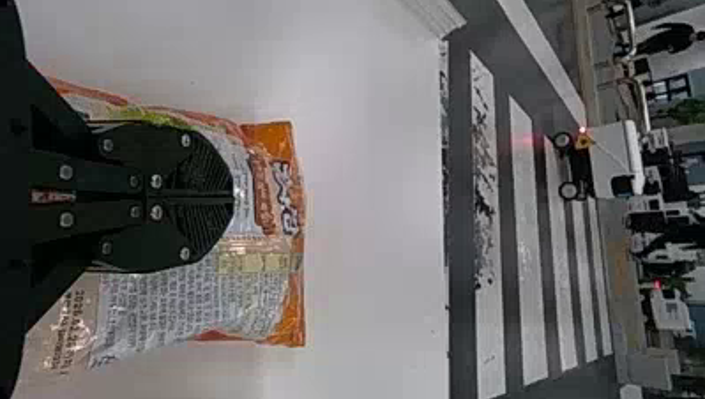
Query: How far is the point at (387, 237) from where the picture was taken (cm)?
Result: 43.4 centimetres
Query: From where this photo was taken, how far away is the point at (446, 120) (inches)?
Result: 89.0 inches
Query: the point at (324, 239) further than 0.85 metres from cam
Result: no
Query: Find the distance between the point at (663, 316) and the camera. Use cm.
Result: 709.0 centimetres
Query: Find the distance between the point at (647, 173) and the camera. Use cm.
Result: 741.0 centimetres
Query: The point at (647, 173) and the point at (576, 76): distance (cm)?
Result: 322.2 centimetres
